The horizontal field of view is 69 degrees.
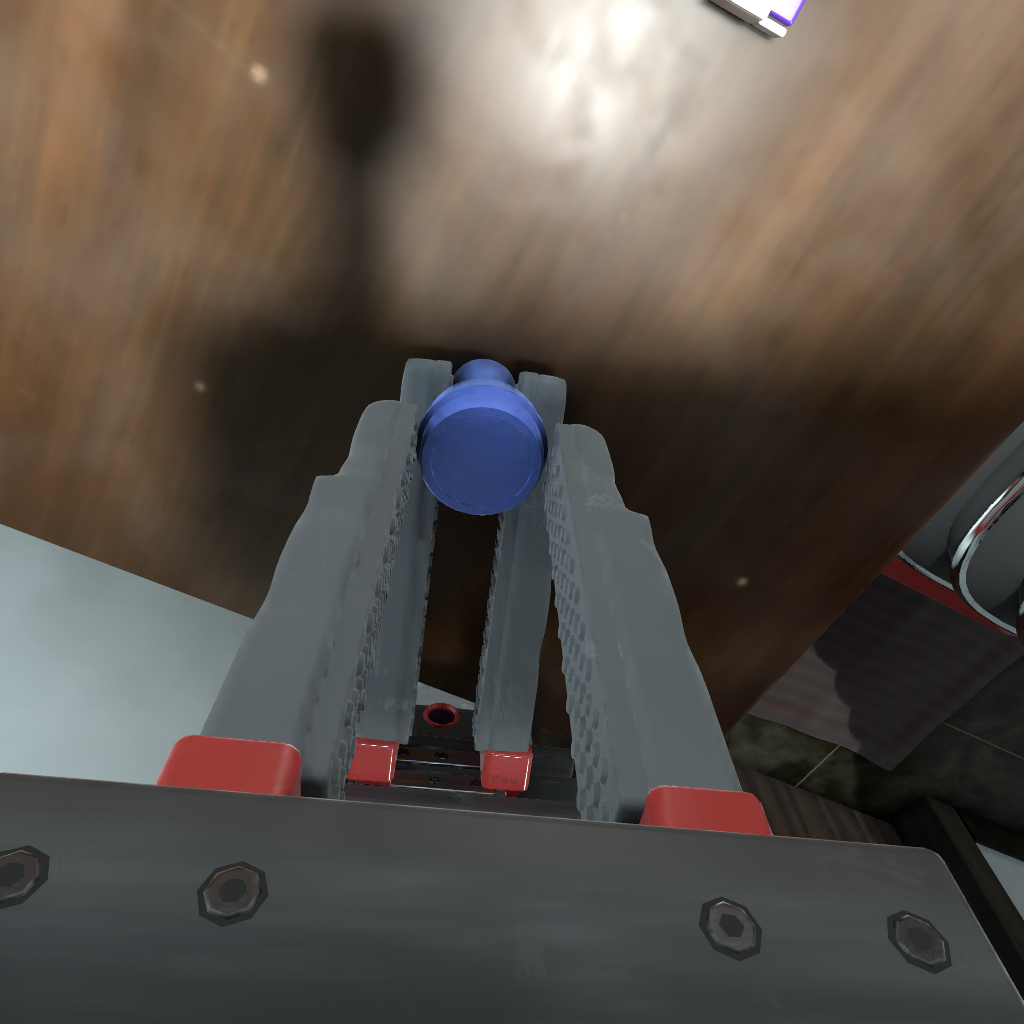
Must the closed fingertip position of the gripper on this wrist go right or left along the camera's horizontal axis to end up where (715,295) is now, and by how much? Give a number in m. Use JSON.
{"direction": "right", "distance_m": 0.058}

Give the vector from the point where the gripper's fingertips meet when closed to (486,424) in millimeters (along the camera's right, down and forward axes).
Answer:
(1, -4, -10)

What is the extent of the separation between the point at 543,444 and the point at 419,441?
0.028 metres

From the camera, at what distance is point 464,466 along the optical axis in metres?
0.162

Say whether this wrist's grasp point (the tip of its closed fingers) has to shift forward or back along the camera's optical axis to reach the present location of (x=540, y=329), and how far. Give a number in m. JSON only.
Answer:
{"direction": "forward", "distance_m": 0.026}

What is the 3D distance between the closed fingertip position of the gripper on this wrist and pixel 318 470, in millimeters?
66

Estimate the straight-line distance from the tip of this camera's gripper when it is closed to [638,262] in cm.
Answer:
6.3

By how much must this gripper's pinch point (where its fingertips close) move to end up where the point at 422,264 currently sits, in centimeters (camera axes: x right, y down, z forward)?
(-1.6, -4.7, 1.7)

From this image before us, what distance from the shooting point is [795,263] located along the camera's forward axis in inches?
7.31

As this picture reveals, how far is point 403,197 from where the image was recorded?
0.579 ft

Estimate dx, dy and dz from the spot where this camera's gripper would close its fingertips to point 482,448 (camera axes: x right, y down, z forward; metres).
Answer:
(0.000, 0.001, -0.007)

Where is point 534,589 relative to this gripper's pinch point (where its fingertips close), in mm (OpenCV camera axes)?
(12, 34, 22)

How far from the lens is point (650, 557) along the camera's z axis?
0.395 ft

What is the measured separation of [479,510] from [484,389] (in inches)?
1.07

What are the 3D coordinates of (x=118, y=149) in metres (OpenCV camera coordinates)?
(-0.090, -0.083, 0.170)

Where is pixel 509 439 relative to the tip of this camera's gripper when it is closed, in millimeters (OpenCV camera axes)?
(6, -1, -8)

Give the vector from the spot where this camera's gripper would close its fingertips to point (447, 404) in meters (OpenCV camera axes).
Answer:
(-0.007, -0.008, -0.008)

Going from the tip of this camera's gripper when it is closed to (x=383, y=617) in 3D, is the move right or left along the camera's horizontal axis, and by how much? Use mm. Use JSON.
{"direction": "left", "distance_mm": 26}

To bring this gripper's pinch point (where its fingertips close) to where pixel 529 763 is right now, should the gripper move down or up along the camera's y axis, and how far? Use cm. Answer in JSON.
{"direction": "down", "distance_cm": 8.1}

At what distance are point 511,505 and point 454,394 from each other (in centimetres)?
2.8
